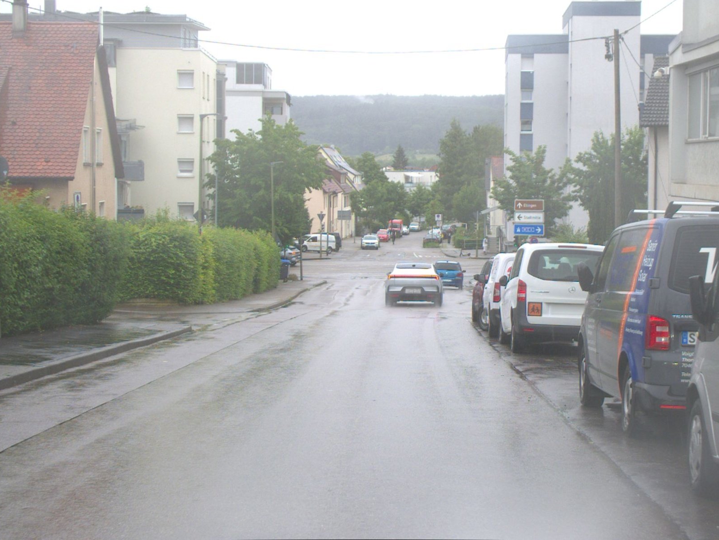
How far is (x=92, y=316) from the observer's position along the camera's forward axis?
102 feet

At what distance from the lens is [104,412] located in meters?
15.4

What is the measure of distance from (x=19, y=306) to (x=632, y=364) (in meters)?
13.8

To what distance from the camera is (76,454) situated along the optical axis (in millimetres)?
12016

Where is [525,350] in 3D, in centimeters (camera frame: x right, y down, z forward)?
(289, 140, 2689)

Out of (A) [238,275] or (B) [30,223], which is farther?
(A) [238,275]

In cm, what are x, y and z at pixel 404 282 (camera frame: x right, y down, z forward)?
(154, 42, 5304)

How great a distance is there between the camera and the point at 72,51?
171 ft

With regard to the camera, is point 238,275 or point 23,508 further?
point 238,275

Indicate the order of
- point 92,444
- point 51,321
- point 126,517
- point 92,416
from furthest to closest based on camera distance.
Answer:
point 51,321 → point 92,416 → point 92,444 → point 126,517

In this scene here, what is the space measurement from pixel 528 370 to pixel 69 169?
2652 centimetres

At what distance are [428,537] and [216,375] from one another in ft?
38.8

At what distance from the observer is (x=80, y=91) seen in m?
51.1

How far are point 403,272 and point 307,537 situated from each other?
148ft

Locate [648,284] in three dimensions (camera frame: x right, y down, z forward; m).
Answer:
(2.44, 0.12, 13.03)

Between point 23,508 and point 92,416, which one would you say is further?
point 92,416

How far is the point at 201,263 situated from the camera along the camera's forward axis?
47735mm

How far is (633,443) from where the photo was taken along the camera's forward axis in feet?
42.5

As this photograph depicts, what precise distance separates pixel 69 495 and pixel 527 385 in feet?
55.2

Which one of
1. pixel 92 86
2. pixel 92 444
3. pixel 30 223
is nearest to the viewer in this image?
pixel 92 444

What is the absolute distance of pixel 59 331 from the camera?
92.7 ft

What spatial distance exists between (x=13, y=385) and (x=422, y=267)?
36152 millimetres

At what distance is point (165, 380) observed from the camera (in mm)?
19758
